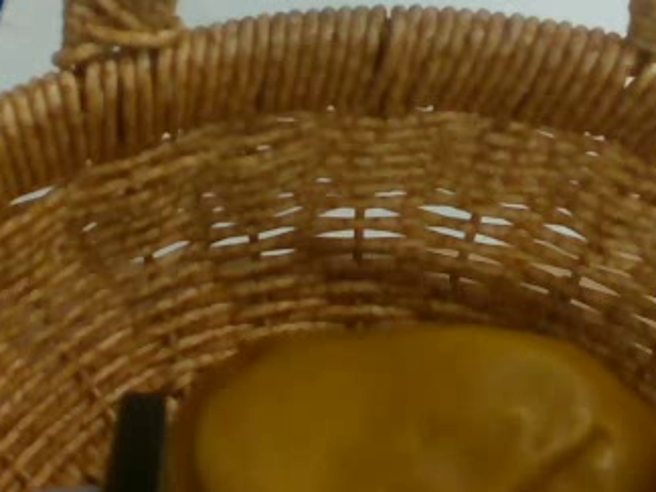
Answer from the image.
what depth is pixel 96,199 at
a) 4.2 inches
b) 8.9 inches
b) 8.9 inches
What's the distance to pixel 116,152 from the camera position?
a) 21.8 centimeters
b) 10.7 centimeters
a) 21.8 centimeters
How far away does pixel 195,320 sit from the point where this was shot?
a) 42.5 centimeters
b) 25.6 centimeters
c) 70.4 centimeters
b) 25.6 centimeters
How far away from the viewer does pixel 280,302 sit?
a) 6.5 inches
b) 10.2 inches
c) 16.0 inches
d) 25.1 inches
b) 10.2 inches
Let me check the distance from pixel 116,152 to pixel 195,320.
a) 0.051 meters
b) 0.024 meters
a) 0.051 meters
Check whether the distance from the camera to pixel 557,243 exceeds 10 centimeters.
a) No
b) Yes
b) Yes
